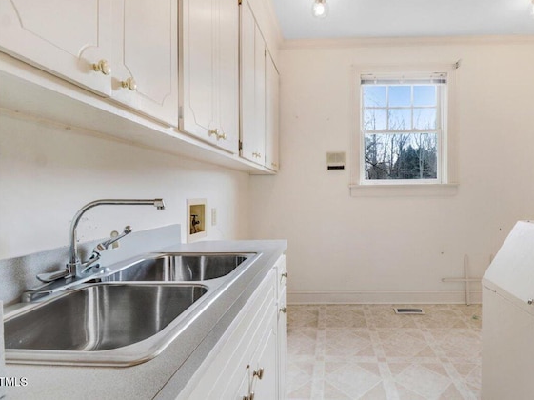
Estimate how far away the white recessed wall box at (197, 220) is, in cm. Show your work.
Endpoints: (196, 198), (196, 240)
Actual size ~ 25.0 cm
Size in pixels = 240 - 198 = 42 px
Focal length ~ 300 px
Distance from the camera = focal length * actual size / size in pixels = 300 * 25.0 / 42 = 178.6 cm
